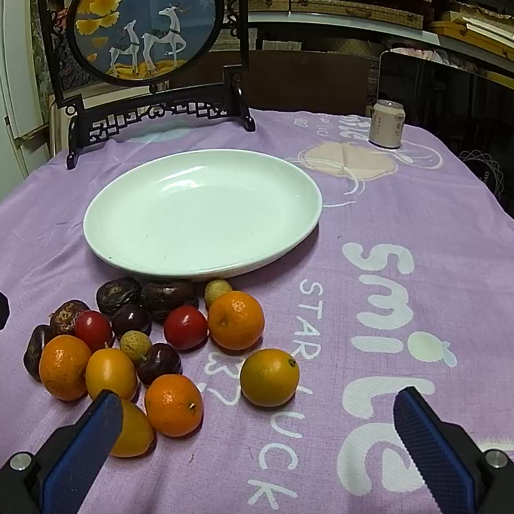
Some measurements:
Operator: The red fruit at (184,327) — how wide is it in reality, in meters? Answer in a sentence.
Robot: The width across the red fruit at (184,327) works out to 0.031 m.
Operator: distance from camera to the dark fruit at (122,291), in meters? Answer in a sentence.
Robot: The dark fruit at (122,291) appears at a camera distance of 0.246 m.
Operator: Report the point-to-point distance between the small orange at (173,398) and the red fruit at (184,327). Give it in meters. Answer in a sentence.
Robot: Measured in 3D, the distance from the small orange at (173,398) to the red fruit at (184,327) is 0.059 m.
Operator: Could you estimate how far the red fruit at (184,327) is from the camera, in meters? Answer in a sentence.
Robot: By my estimate, the red fruit at (184,327) is 0.219 m from the camera.
